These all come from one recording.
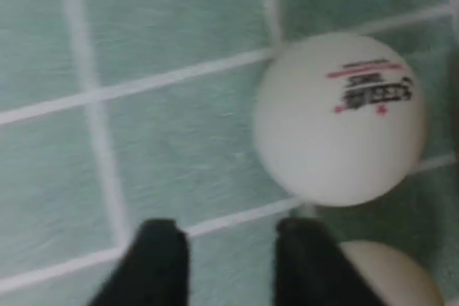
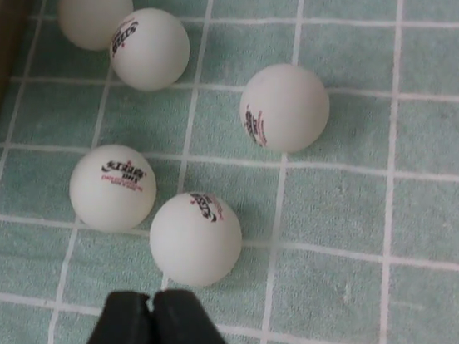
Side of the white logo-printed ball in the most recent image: left.
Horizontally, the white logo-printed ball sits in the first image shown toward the right.
